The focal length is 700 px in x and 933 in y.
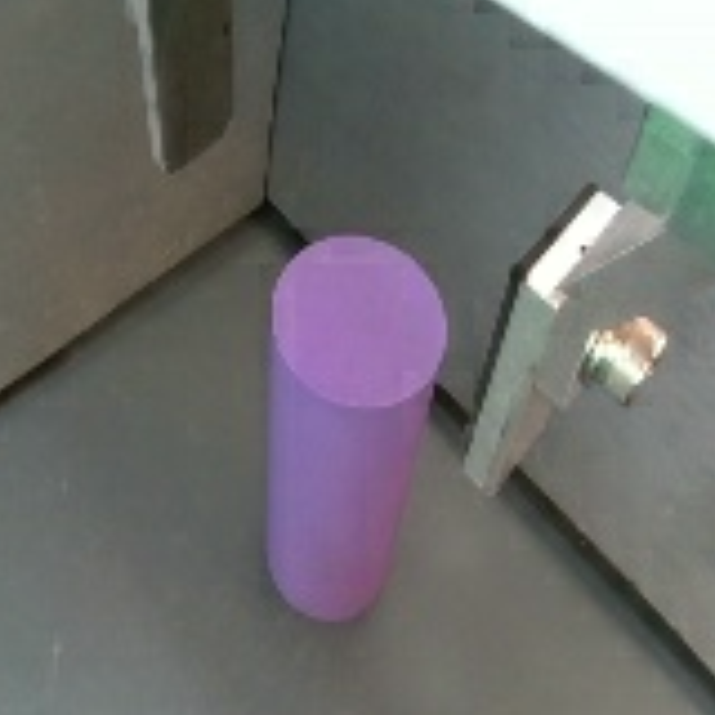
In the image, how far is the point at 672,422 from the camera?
0.27 metres

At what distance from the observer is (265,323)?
0.33 metres

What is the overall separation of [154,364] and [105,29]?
4.48 inches

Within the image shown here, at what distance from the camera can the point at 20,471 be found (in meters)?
0.27

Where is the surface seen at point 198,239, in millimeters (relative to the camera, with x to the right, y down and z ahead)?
(-77, -43, 338)

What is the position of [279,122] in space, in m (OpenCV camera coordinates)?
(-0.040, -0.090, 0.361)

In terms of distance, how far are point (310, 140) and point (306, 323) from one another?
0.17 m

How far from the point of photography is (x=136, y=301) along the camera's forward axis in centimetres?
32.7

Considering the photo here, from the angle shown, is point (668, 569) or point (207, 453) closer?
point (668, 569)

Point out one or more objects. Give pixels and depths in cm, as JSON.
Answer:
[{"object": "purple peg", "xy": [346, 440], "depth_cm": 19.2}]

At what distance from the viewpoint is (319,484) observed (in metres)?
0.20

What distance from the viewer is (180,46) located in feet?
0.45

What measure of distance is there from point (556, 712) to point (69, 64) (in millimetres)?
278

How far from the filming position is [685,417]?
0.27 metres

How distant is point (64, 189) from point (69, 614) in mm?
138

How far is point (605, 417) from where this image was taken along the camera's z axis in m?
0.28

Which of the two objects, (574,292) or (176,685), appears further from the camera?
(176,685)
